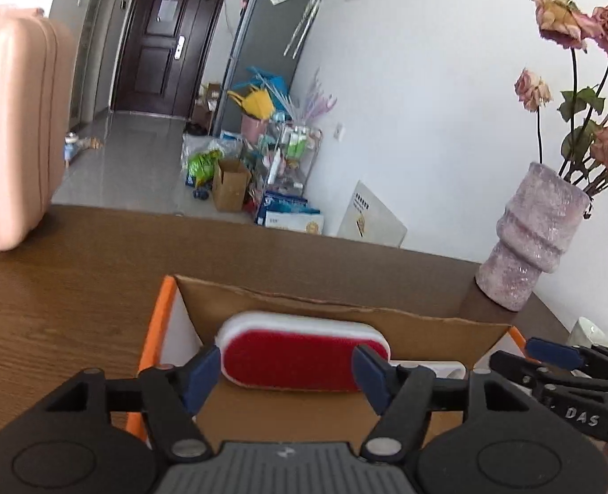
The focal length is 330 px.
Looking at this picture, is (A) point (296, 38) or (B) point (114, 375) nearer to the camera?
(B) point (114, 375)

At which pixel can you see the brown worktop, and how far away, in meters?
(45, 310), 0.211 meters

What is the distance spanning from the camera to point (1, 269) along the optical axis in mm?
221

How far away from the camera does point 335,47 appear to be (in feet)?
6.092

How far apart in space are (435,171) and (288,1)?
2.159 meters

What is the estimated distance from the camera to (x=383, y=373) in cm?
10.5

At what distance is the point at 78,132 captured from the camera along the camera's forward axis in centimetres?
268.4

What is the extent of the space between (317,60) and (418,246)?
171.7 centimetres

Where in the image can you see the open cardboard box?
[334, 313]

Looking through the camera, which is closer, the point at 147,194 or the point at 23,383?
the point at 23,383

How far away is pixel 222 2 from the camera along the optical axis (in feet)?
10.743

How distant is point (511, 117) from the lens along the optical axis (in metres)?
0.742

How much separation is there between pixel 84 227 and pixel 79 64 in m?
3.331

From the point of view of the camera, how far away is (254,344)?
0.209 m

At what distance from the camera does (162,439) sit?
57 millimetres

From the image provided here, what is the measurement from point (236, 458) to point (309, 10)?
9.735 ft

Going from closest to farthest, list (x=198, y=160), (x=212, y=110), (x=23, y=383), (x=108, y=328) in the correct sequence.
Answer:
(x=23, y=383)
(x=108, y=328)
(x=198, y=160)
(x=212, y=110)

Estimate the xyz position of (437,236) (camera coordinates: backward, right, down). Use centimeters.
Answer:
(-99.2, 42.2, -3.7)

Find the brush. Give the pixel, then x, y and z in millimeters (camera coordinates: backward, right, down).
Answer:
[299, 364], at (-219, -3, 80)

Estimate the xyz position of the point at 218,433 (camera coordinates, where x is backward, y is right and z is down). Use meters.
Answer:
(-0.185, -0.054, 0.120)
